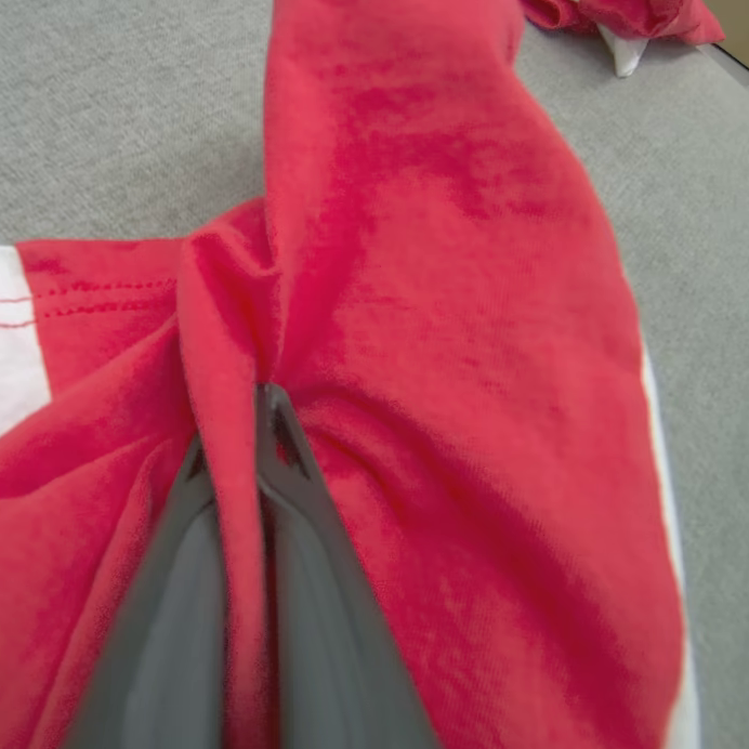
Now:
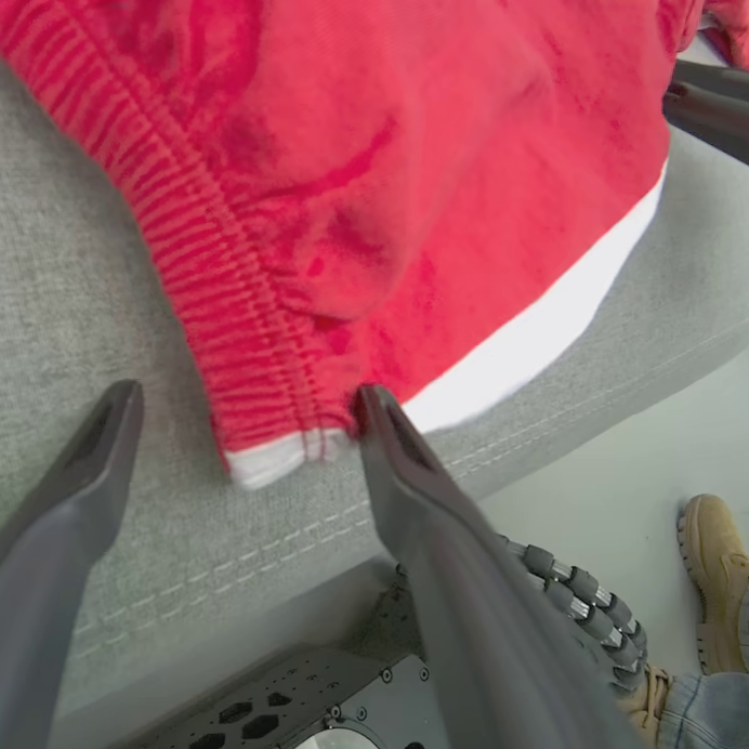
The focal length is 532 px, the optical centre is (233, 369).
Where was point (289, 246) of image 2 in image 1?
moved
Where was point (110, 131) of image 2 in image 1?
out of view
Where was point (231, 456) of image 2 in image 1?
out of view
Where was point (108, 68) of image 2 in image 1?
out of view
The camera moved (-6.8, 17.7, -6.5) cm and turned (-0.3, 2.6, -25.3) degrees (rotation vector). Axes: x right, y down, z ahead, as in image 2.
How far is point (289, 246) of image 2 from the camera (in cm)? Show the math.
Match in image 1: it moved, so can't triangulate
Estimated depth ≈ 11.0 cm
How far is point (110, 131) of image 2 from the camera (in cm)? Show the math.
Match in image 1: out of view, so can't triangulate
Estimated depth ≈ 10.0 cm
